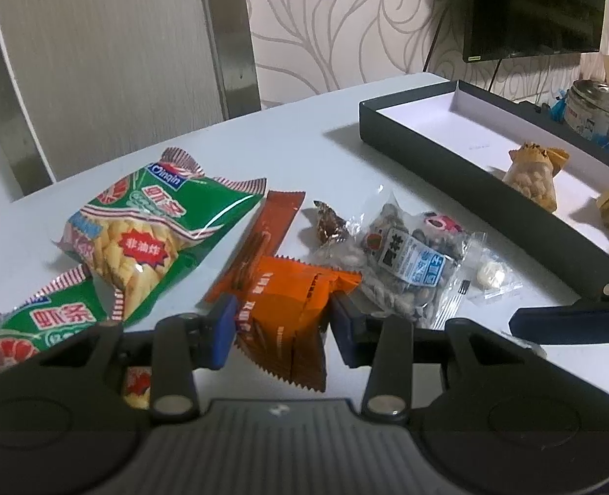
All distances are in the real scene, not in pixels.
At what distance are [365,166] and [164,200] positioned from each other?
0.621ft

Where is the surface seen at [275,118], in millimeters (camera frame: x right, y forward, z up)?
(-34, 419, 155)

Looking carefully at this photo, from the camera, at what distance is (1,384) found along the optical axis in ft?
0.17

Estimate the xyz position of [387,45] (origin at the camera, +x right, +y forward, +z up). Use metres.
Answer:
(0.164, 0.603, 0.377)

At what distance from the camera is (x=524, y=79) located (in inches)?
33.62

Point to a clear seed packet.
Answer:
(402, 263)

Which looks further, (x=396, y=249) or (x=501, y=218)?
(x=501, y=218)

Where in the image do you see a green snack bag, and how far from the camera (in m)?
[148,233], 0.201 m

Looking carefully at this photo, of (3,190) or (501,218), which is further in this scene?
(3,190)

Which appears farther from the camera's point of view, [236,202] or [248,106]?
[248,106]

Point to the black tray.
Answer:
(471, 155)

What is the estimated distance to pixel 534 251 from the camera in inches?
8.92

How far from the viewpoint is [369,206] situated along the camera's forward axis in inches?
11.31

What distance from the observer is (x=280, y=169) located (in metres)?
0.34

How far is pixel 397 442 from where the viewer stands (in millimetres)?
53

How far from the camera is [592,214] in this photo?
0.26 m

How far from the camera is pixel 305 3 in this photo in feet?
1.60

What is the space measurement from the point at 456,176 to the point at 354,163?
3.99 inches

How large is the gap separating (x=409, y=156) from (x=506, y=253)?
12.7cm

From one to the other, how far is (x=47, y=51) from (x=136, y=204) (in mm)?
321
